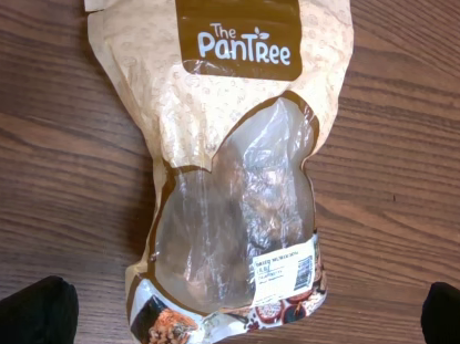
claw tip to the nut pouch at (235, 160) distance (inches): 4.1
